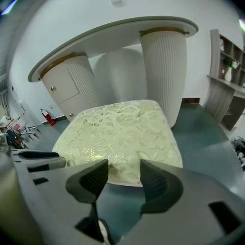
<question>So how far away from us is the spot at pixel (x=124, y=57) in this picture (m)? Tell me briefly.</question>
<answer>Close to 0.583 meters.</answer>
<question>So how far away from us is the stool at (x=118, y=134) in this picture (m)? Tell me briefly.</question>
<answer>Close to 0.139 meters.</answer>
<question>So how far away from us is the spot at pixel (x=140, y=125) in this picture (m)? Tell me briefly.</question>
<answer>Close to 0.142 meters.</answer>
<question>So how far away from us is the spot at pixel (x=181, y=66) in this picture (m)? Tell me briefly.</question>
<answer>Close to 0.261 meters.</answer>
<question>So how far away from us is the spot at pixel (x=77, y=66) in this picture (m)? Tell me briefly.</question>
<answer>Close to 0.334 meters.</answer>
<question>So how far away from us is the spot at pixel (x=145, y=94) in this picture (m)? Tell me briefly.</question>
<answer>Close to 0.822 meters.</answer>
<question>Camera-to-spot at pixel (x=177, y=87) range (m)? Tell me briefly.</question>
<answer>0.340 meters.</answer>
